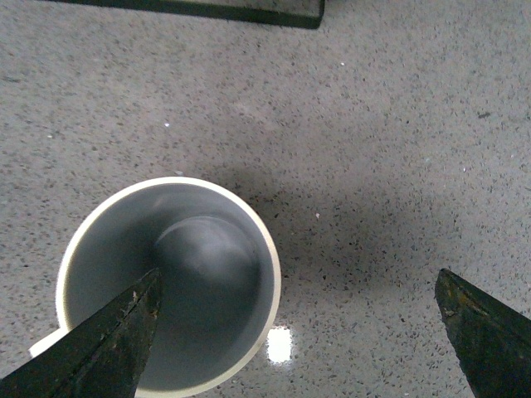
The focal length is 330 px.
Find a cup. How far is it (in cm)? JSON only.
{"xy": [183, 225], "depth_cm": 21.8}
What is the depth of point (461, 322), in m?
0.088
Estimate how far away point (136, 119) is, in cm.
22.9
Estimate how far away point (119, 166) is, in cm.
22.3
